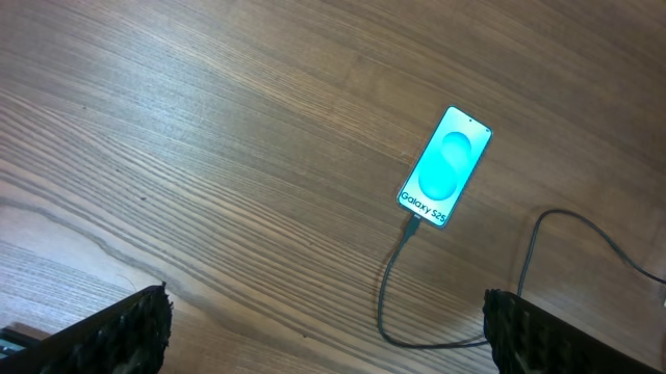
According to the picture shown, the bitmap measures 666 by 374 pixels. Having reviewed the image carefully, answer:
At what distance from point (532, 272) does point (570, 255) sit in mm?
62

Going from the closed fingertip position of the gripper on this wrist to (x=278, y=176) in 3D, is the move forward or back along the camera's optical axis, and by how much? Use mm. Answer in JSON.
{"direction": "forward", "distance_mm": 313}

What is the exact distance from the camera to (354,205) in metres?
0.418

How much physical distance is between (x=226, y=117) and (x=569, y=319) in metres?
0.516

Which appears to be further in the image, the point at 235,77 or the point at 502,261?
the point at 502,261

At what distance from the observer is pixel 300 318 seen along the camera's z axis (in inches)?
15.91

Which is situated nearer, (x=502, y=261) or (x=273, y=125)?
(x=273, y=125)

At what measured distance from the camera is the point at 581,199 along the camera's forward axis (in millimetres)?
457

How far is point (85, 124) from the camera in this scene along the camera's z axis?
38.3cm

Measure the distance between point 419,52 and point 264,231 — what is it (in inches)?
11.88

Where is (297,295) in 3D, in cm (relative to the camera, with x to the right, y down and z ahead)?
(-4.4, 12.9, 40.5)

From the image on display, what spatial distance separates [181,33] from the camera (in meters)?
0.401

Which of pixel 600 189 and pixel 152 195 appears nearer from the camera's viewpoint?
pixel 152 195

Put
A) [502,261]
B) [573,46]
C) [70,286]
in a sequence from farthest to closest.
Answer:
[573,46]
[502,261]
[70,286]

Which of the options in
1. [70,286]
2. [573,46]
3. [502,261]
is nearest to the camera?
[70,286]

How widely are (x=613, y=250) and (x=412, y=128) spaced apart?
1.080 ft

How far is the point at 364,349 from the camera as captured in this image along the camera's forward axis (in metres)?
0.412

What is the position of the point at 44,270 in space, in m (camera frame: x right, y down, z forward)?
(-0.323, 0.092, 0.372)

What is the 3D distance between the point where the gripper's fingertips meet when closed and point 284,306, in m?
0.331

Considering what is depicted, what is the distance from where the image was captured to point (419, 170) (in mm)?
427

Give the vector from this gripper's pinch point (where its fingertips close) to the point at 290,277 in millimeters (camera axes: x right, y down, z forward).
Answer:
(-51, 74, 309)

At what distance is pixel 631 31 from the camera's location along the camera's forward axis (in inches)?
18.87

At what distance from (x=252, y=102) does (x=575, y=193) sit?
44.6 cm

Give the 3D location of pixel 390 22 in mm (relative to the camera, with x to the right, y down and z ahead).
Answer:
(74, -215, 435)

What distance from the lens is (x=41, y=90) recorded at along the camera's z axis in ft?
1.242

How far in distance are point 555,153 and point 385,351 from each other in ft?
1.138

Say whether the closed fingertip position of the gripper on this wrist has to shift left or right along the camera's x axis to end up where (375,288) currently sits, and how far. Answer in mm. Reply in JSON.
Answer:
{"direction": "right", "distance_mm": 52}
